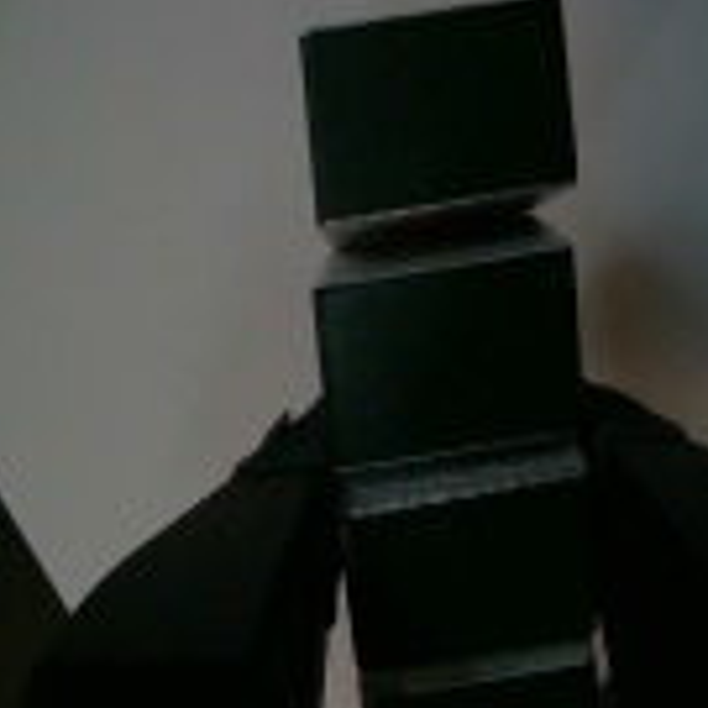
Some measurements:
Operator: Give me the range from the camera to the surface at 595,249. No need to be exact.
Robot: 0.21 metres from the camera.
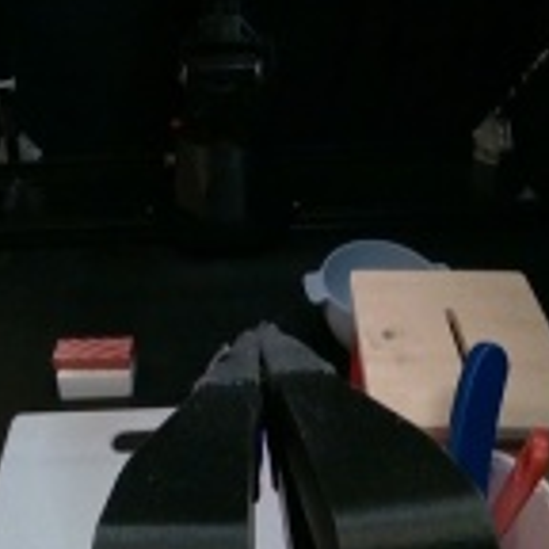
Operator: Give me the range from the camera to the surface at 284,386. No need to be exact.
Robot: 0.11 metres from the camera.
